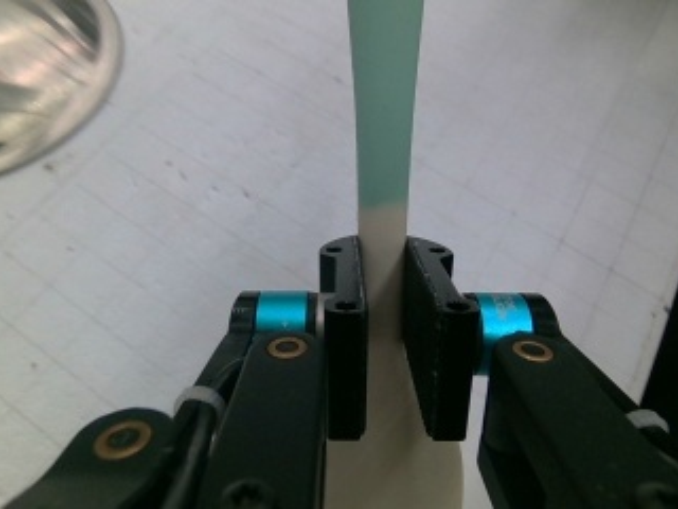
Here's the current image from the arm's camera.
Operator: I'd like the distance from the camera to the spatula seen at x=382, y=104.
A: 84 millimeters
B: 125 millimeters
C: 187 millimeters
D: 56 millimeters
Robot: A
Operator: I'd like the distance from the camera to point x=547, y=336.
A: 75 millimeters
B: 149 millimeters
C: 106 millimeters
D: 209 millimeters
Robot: A
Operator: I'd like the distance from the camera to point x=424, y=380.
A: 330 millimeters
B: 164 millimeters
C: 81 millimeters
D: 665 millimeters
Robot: C
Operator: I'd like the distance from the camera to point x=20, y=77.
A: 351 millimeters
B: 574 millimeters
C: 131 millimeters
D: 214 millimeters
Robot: D
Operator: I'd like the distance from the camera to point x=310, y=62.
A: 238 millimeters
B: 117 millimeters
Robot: A
